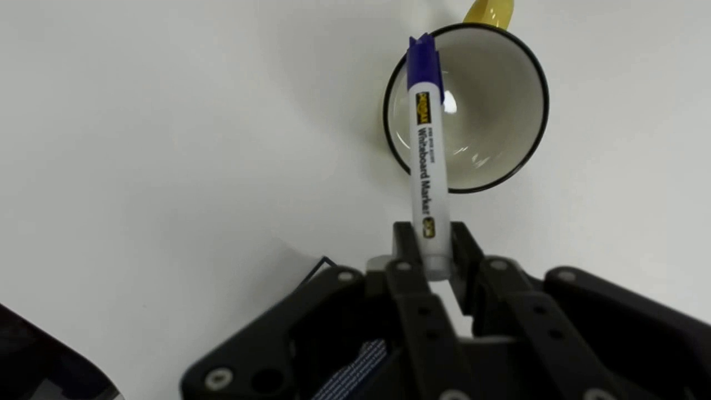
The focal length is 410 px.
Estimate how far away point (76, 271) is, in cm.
34.1
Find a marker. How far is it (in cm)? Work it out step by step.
Pixel: (428, 188)
Edges: (410, 158), (444, 156)
Size in the image = √((444 − 410)² + (158 − 156)²) = 34 px
Actual size ≈ 1.4 cm
Distance from the camera = focal length × actual size ÷ size in the image = 410 × 1.4 ÷ 34 = 16.9 cm
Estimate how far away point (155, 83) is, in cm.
30.8
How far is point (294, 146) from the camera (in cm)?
32.4
